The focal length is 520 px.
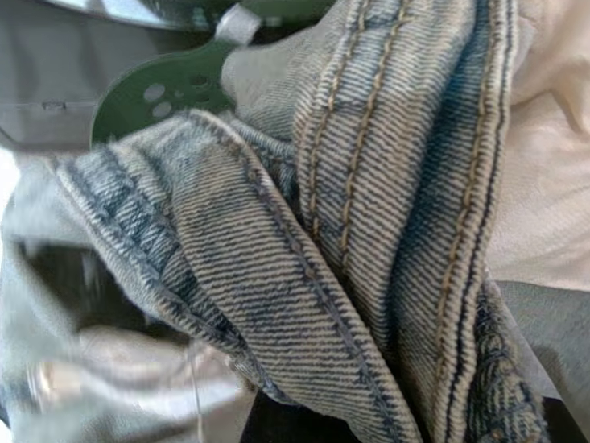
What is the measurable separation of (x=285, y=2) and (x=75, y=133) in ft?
1.24

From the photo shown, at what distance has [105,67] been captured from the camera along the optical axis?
52.8cm

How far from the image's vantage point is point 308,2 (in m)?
0.42

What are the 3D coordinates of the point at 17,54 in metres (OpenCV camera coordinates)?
(-0.254, -0.153, 0.504)

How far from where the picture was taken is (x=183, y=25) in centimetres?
45.3

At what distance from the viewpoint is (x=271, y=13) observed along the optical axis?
0.42 meters

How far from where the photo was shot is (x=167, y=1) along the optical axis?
0.42 metres

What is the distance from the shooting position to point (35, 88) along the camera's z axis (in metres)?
0.56

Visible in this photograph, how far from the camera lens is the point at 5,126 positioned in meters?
0.64

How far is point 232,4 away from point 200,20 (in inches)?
1.53

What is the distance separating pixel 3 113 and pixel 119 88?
25.3 cm

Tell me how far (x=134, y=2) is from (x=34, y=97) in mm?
222

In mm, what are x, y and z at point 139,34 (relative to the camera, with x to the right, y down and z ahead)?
(-134, -163, 472)

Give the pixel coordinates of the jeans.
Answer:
[387,216]

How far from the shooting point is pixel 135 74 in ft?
1.46
